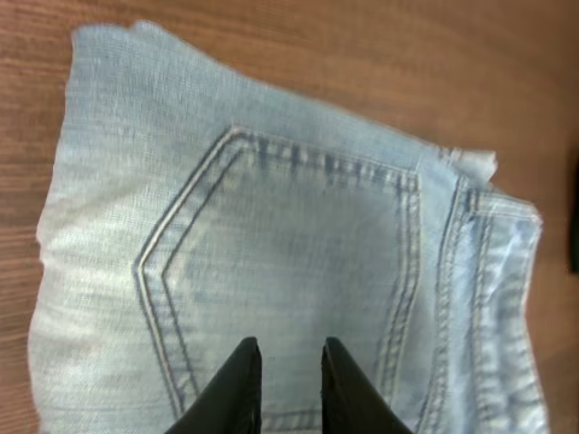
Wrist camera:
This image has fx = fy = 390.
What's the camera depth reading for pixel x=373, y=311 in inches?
7.7
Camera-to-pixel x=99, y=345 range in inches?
5.4
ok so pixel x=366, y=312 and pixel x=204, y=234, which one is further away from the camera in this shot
pixel x=366, y=312
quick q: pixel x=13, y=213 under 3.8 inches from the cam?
no
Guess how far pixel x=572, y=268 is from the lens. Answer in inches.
15.6
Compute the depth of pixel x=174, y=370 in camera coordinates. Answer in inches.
5.8
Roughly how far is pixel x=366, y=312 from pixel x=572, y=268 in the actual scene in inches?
12.8
